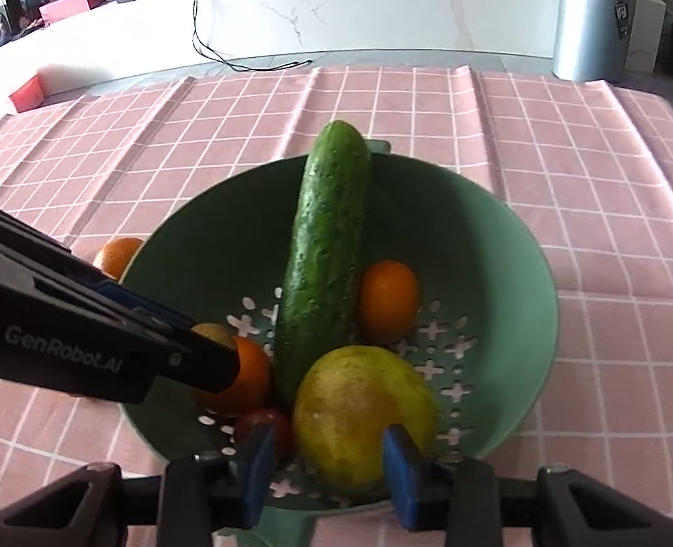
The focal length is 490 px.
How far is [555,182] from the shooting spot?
1.208 feet

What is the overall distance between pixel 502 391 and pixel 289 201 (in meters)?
0.153

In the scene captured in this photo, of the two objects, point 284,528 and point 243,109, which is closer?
point 284,528

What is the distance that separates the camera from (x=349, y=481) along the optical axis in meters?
0.178

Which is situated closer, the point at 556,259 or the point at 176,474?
the point at 176,474

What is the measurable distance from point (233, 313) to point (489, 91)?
370mm

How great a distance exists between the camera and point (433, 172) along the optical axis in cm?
25.2

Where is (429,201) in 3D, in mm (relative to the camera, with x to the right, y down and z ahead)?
(50, -39, 260)

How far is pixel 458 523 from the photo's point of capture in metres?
0.069

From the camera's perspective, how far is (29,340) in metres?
0.089

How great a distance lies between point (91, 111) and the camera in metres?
0.570

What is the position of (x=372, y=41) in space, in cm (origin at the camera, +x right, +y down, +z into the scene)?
(12.4, -81.2, 158.2)

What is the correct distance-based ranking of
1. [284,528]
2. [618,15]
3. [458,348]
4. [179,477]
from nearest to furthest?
[179,477], [284,528], [458,348], [618,15]

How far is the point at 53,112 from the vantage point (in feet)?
1.959

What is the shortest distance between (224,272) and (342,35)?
1.544m

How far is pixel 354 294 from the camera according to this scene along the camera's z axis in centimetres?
24.3

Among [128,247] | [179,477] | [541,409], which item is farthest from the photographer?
[128,247]

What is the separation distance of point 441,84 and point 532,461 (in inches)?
16.19

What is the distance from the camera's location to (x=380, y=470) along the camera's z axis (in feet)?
0.574

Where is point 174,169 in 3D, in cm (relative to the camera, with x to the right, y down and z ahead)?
(-14.8, -9.8, 43.0)

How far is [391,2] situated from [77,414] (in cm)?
160.0

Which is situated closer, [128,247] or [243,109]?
[128,247]

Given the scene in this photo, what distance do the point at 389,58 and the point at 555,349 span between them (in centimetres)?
157.9
